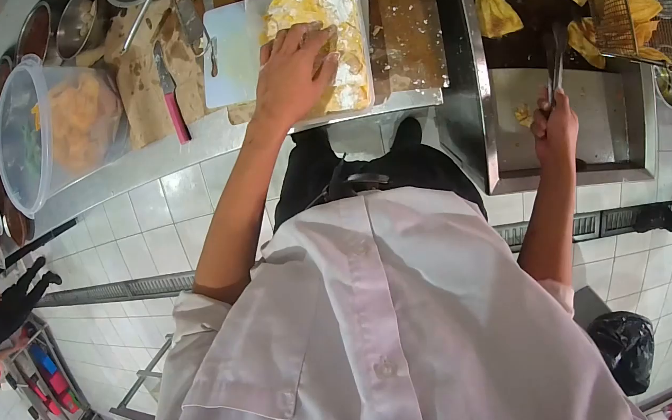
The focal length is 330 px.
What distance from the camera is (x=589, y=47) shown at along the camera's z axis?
1.562 feet

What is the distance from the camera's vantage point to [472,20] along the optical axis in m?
0.43

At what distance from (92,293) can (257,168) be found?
8.177ft

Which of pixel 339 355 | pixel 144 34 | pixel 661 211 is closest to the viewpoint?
pixel 339 355

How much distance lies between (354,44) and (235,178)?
0.835 feet

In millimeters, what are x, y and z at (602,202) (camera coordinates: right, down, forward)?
(1234, -76, 1146)

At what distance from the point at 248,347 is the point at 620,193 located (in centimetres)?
175.7

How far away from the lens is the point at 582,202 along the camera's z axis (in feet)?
3.94

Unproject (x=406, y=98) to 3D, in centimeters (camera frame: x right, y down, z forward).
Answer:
(10.8, -17.9, 49.0)

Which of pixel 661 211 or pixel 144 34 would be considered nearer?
pixel 144 34

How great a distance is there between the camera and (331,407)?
168 millimetres

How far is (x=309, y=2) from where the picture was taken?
1.429ft

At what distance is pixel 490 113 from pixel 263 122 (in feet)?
1.16

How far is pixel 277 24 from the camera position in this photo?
453mm

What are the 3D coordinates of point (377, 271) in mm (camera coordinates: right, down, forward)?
(31, 46, 241)

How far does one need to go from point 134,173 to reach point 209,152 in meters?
0.22

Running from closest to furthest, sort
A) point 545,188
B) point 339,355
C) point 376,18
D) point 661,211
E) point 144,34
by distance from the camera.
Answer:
1. point 339,355
2. point 545,188
3. point 376,18
4. point 144,34
5. point 661,211

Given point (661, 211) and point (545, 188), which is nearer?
point (545, 188)

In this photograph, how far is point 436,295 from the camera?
0.23 meters

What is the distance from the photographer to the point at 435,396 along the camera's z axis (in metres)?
0.16

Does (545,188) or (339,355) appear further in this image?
(545,188)

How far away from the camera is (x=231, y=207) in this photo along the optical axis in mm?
375

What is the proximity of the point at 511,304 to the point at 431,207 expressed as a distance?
0.388 ft
